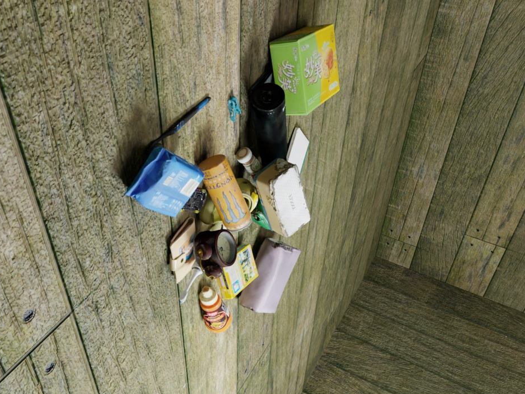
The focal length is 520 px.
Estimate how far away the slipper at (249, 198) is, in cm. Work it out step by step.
Edges: (198, 214), (257, 193)
Physical span across the line of sight ≈ 13.2 cm
Span in the image = sqrt((257 - 198)^2 + (214 - 193)^2) = 63 px
Distance = focal length * physical span / span in the image = 520 * 13.2 / 63 = 109.0 cm
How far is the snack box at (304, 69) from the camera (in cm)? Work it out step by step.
Edges: (305, 26), (305, 114)
Physical span across the line of sight ≈ 19.4 cm
Span in the image = 114 - 26 = 88 px
Distance = focal length * physical span / span in the image = 520 * 19.4 / 88 = 114.6 cm
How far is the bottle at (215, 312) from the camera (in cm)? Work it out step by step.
Edges: (205, 286), (222, 331)
Physical span across the line of sight ≈ 11.5 cm
Span in the image = sqrt((222 - 205)^2 + (331 - 286)^2) = 48 px
Distance = focal length * physical span / span in the image = 520 * 11.5 / 48 = 124.6 cm
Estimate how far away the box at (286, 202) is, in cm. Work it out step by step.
Edges: (271, 162), (295, 232)
Physical span across the line of sight ≈ 16.1 cm
Span in the image = sqrt((295 - 271)^2 + (232 - 162)^2) = 74 px
Distance = focal length * physical span / span in the image = 520 * 16.1 / 74 = 113.1 cm
